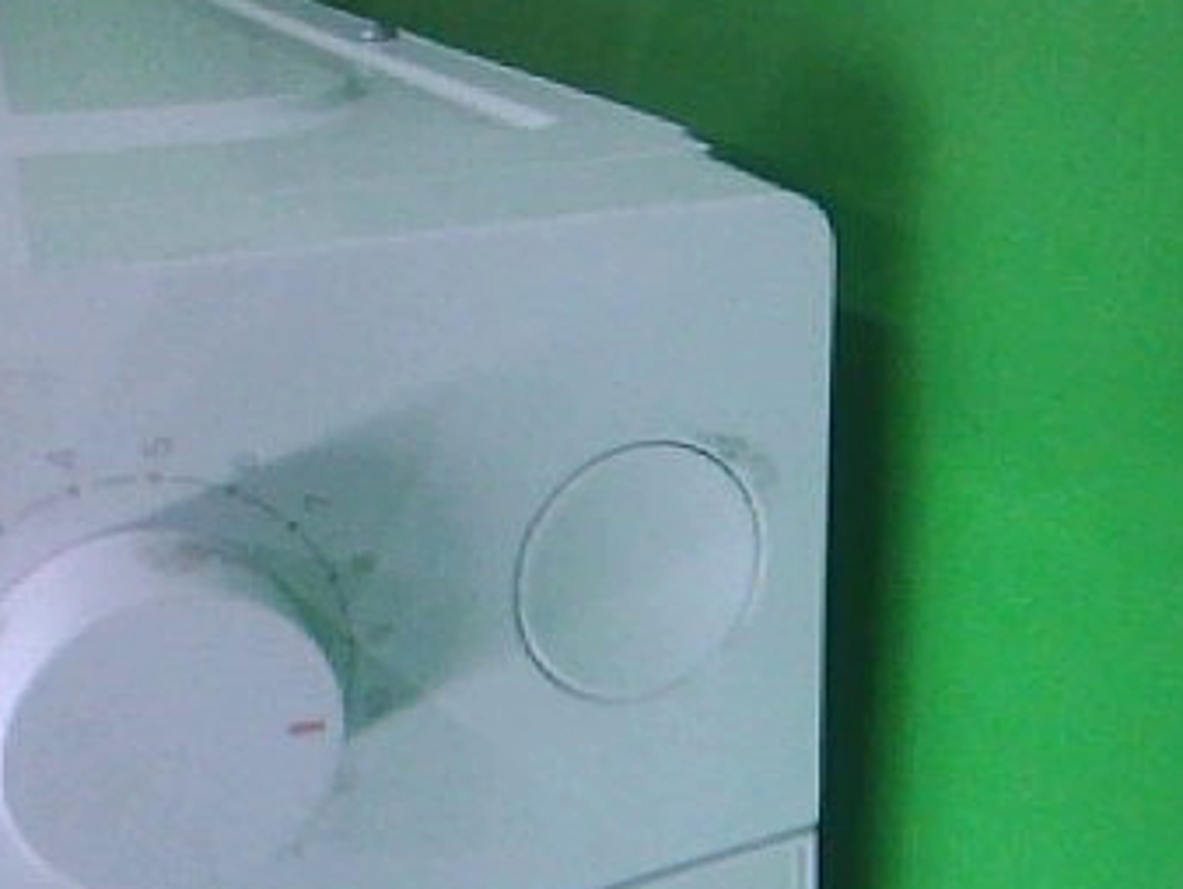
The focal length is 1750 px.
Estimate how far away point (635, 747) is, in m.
0.233
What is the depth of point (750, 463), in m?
0.225
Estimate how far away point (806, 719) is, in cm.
24.6
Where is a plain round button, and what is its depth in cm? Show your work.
Position in the image: (645, 575)
Opposite edges: (539, 668), (736, 470)
Apparent size = sqrt((736 - 539)**2 + (668 - 470)**2) = 279 px
True size ~ 3.6 cm
Depth = focal length * true size / apparent size = 1750 * 3.6 / 279 = 22.6 cm
